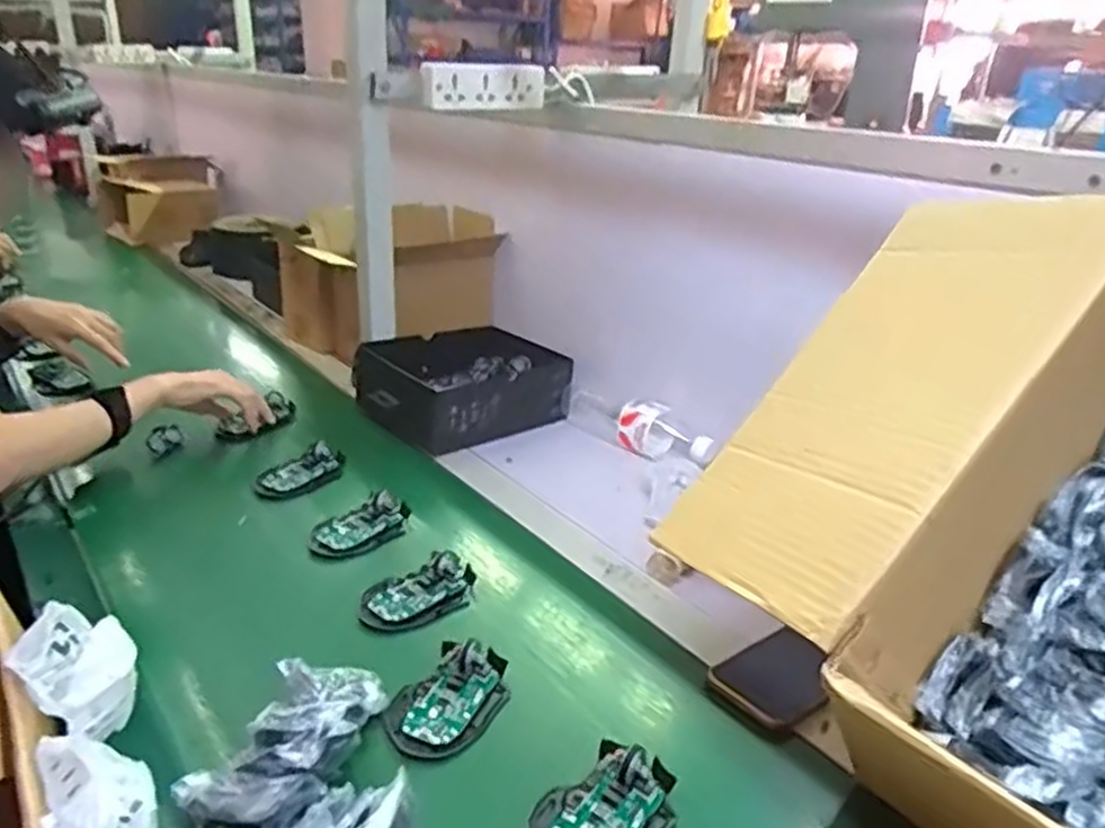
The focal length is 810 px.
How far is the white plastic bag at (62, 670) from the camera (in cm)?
60.6
